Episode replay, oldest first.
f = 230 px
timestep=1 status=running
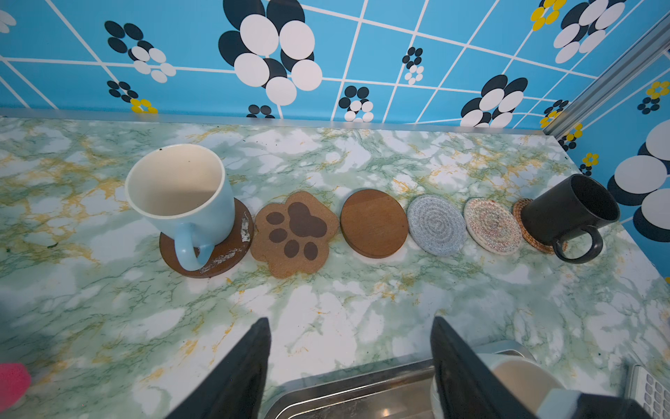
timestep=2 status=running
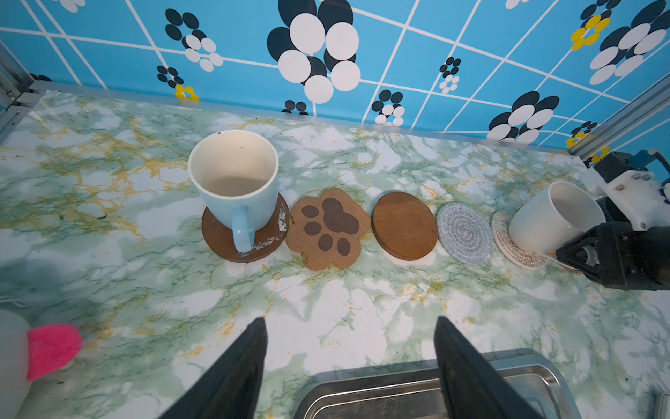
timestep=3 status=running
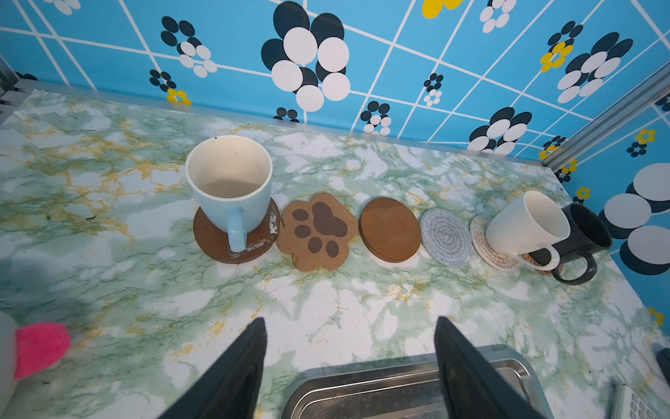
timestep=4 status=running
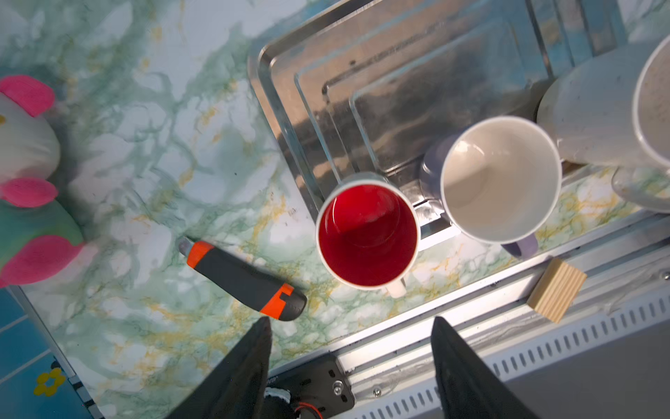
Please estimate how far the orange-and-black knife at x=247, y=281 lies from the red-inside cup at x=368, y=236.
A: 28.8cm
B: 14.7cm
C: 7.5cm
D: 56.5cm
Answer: B
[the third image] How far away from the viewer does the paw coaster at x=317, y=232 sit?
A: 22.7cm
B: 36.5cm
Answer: B
